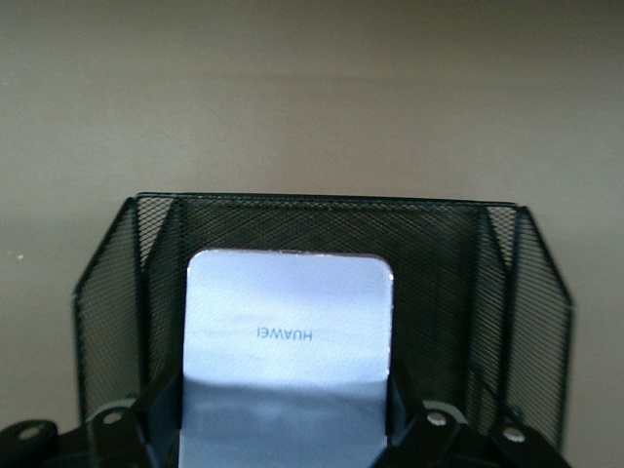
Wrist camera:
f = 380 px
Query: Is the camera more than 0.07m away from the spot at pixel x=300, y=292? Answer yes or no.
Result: yes
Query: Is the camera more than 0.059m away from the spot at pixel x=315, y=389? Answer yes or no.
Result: yes
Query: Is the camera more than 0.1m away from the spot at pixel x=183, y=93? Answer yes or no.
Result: yes
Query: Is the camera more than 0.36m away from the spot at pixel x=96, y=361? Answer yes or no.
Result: no
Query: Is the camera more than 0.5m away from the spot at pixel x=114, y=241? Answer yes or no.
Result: no
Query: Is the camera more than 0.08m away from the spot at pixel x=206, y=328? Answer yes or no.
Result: yes
